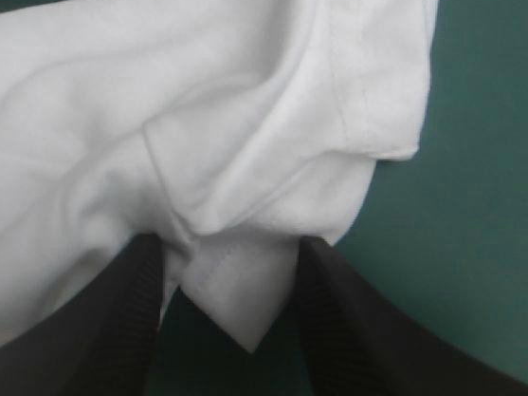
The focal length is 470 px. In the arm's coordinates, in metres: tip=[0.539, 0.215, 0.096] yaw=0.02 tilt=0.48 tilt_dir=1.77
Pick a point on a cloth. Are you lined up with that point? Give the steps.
Cloth: at (215, 108)
Where the gripper would land: (229, 267)
Gap right in the image ≈ -0.003 m
Gap up in the image ≈ 0.040 m
Image right, in the arm's axes = (cos(yaw), sin(yaw)) = (cos(0.02), sin(0.02)) = (1.000, 0.020)
Image up, in the arm's axes = (-sin(yaw), cos(yaw)) = (-0.020, 1.000)
Move = gap right × image right + gap up × image up = -0.003 × (1.000, 0.020) + 0.040 × (-0.020, 1.000) = (-0.004, 0.040) m
Target = tip + move = (0.539, 0.215) + (-0.004, 0.040) = (0.535, 0.255) m
Distance to move = √((-0.004)² + 0.040²) = 0.040 m
Lined up (within 0.02 m)? 0.040 ≥ 0.02, so no
